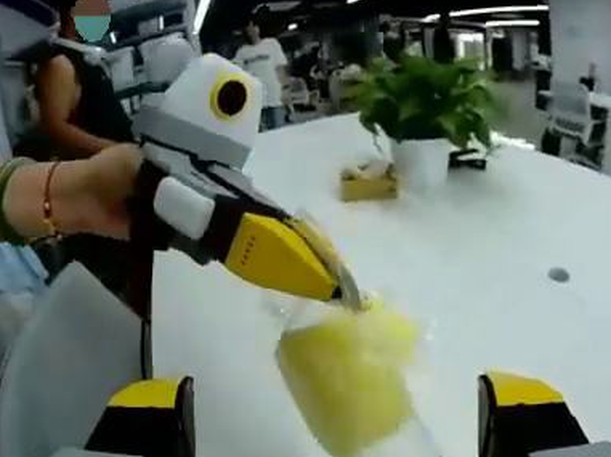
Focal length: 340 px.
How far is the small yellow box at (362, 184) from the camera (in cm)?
79.5
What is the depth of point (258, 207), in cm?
16.5
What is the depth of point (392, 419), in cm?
13.7
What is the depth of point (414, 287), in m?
0.49
